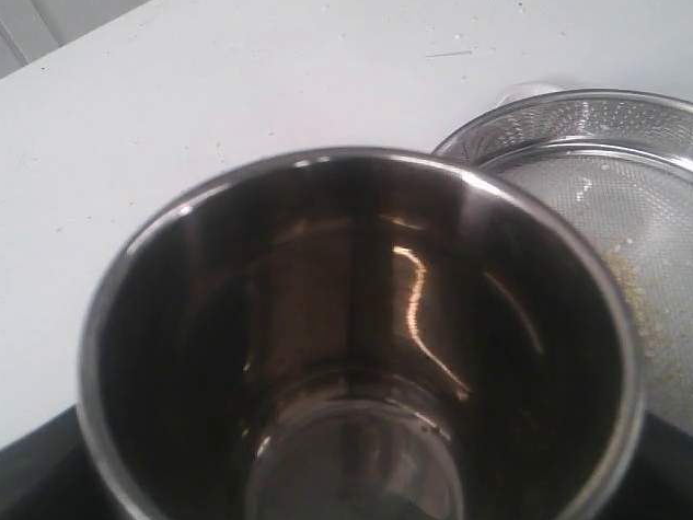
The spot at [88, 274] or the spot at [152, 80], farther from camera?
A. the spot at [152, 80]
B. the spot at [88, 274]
A.

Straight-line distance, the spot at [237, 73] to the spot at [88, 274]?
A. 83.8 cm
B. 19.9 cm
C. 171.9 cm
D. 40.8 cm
B.

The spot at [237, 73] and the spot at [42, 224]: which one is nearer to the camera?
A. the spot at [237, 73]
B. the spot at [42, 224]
B.

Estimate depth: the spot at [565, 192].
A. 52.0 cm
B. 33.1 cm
B.

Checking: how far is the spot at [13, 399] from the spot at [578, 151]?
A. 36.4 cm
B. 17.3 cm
A.

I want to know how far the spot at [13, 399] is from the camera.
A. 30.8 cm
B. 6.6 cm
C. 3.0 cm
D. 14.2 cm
A.

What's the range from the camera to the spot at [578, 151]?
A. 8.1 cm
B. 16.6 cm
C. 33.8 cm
C.

